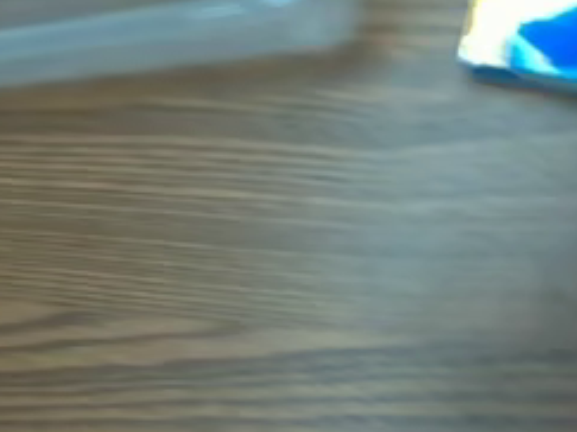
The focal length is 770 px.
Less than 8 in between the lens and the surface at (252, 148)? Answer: no
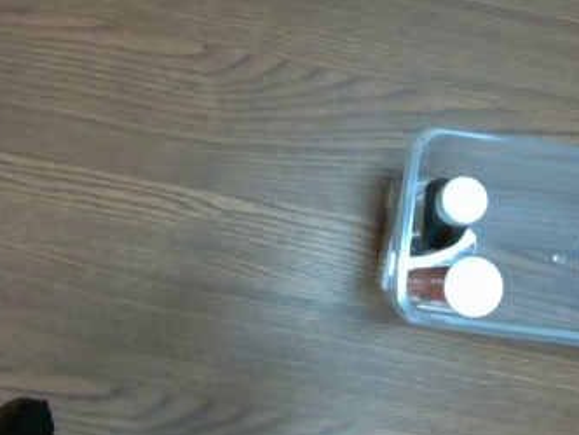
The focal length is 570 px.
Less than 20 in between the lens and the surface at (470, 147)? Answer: yes
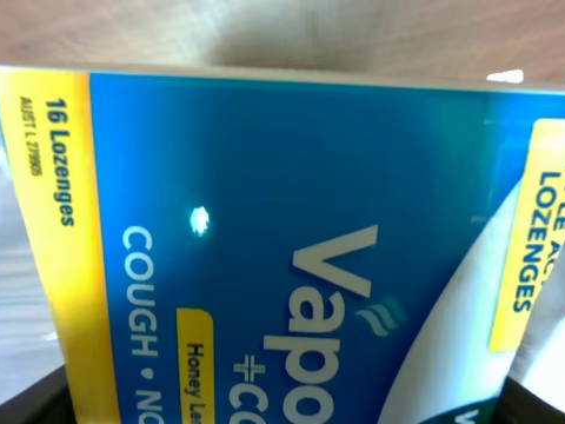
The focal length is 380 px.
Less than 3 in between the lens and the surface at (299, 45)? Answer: no
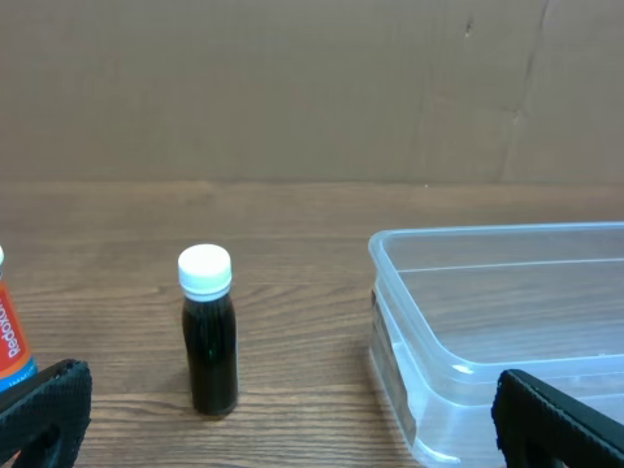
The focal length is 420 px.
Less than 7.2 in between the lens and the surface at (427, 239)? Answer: no
